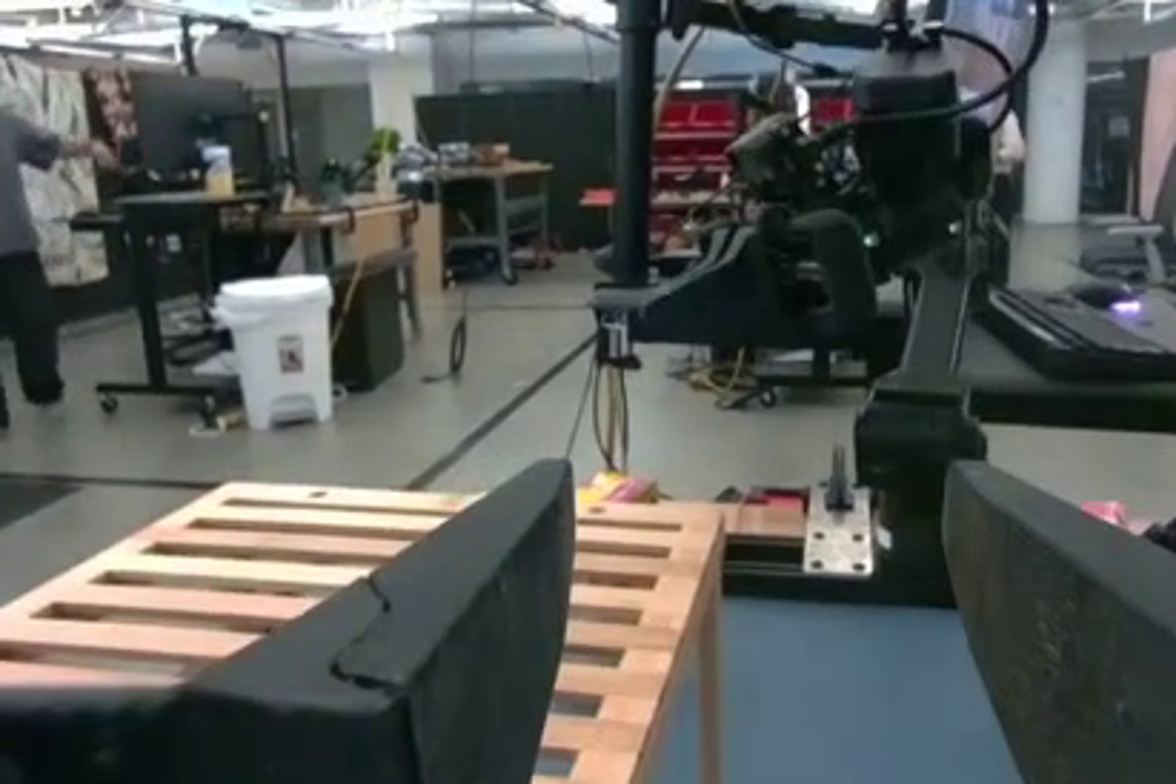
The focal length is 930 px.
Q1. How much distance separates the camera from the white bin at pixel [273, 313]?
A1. 369.2cm

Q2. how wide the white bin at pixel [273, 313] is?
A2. 35.7cm

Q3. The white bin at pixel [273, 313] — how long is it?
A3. 59.5cm

